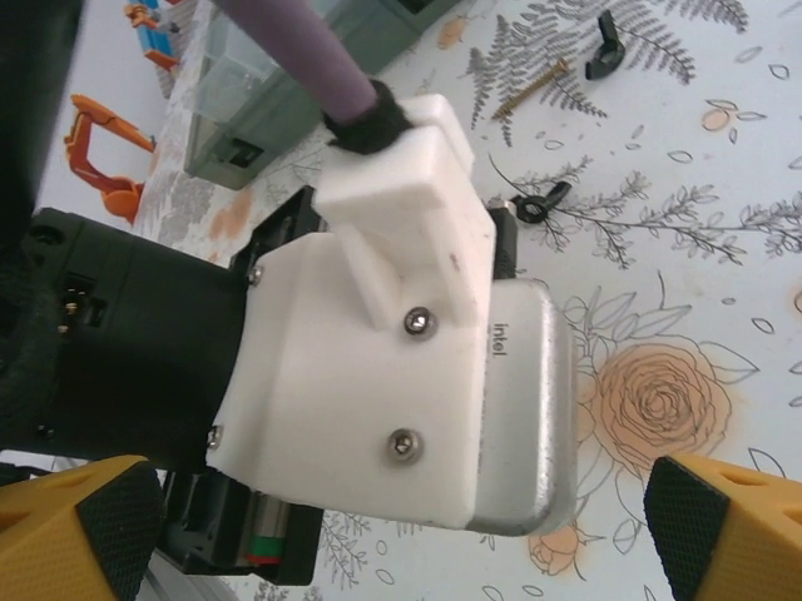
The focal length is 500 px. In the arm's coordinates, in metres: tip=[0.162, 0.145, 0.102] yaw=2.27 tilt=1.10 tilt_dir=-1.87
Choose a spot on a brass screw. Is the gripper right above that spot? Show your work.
Brass screw: at (560, 65)
Going straight down, the gripper lands at: (405, 479)
Gap right in the picture ≈ 0.007 m
Gap up in the picture ≈ 0.162 m
Picture right, in the arm's axes = (cos(yaw), sin(yaw)) = (cos(2.27), sin(2.27)) = (-0.644, 0.765)
Picture up, in the arm's axes = (-sin(yaw), cos(yaw)) = (-0.765, -0.644)
Move = gap right × picture right + gap up × picture up = 0.007 × (-0.644, 0.765) + 0.162 × (-0.765, -0.644) = (-0.128, -0.099) m
Target = tip + move = (0.162, 0.145) + (-0.128, -0.099) = (0.034, 0.046) m
Length of the move = √((-0.128)² + (-0.099)²) = 0.162 m
Lined up (within 0.02 m)? 0.162 ≥ 0.02, so no
